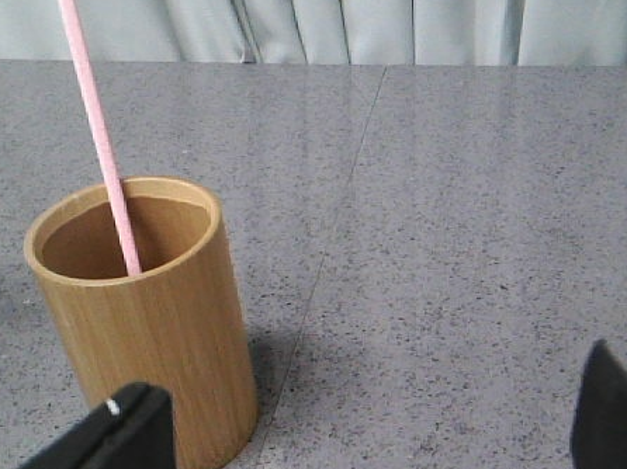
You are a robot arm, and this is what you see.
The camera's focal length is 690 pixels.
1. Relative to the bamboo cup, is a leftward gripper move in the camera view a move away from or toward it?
toward
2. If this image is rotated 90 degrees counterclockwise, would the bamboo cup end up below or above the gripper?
below
